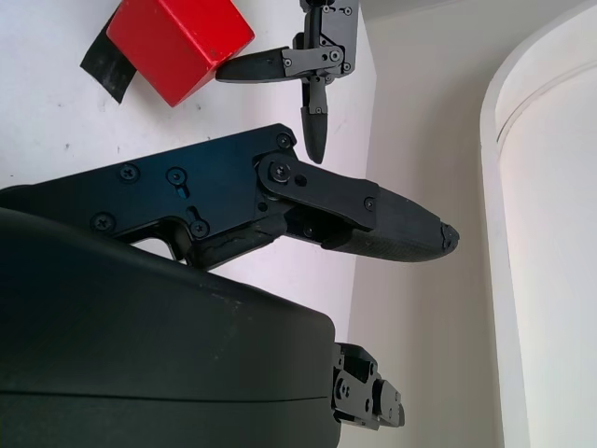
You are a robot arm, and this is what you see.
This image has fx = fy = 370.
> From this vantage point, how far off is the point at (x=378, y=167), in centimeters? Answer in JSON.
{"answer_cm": 77.3}
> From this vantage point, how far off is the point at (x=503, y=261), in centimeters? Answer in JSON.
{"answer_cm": 49.3}
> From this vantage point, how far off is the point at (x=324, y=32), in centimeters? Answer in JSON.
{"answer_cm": 25.0}
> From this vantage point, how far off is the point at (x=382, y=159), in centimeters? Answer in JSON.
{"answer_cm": 78.1}
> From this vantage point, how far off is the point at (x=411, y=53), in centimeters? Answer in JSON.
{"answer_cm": 91.0}
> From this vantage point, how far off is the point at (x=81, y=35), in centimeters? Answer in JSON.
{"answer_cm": 19.8}
